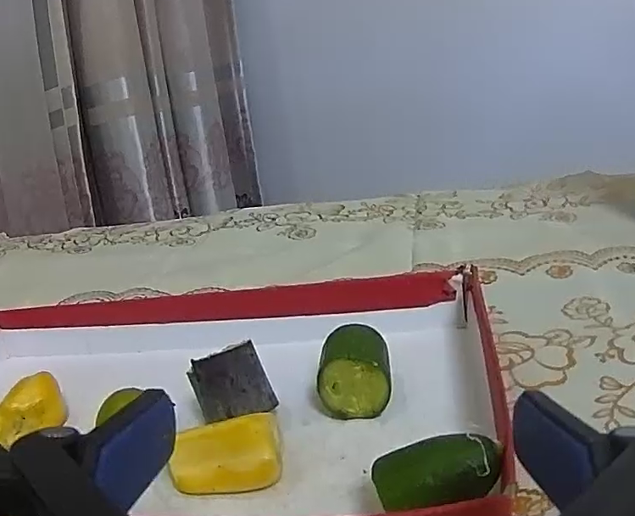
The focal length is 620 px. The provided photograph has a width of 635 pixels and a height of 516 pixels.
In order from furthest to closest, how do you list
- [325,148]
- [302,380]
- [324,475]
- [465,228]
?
1. [325,148]
2. [465,228]
3. [302,380]
4. [324,475]

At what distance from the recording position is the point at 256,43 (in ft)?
4.493

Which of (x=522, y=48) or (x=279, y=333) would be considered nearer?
(x=279, y=333)

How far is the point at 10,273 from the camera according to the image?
1.957ft

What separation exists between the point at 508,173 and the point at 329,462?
99.7 centimetres

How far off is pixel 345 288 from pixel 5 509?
0.283m

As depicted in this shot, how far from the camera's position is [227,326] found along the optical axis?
0.370 meters

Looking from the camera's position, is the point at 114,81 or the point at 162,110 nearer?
the point at 114,81

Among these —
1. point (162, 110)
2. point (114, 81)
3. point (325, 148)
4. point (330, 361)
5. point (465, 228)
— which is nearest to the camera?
point (330, 361)

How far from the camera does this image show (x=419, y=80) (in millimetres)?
1197

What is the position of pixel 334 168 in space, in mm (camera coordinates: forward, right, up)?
(1357, 36, 193)

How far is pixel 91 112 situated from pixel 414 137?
62.2 centimetres

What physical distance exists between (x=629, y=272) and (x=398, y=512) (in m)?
0.291

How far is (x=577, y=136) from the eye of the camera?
1060 millimetres

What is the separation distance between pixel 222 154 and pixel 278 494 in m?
1.119

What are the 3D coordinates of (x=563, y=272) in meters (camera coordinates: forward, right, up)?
(0.419, 0.171, -0.010)

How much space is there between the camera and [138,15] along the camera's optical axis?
103.4 centimetres

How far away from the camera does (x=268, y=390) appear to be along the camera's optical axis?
284 mm

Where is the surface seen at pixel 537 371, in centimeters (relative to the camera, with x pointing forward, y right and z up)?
(30.2, 11.1, -5.7)

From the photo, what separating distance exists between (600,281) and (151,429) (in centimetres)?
35.1

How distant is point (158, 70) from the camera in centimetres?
110.8

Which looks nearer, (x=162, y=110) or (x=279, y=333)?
(x=279, y=333)

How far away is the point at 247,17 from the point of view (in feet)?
4.469
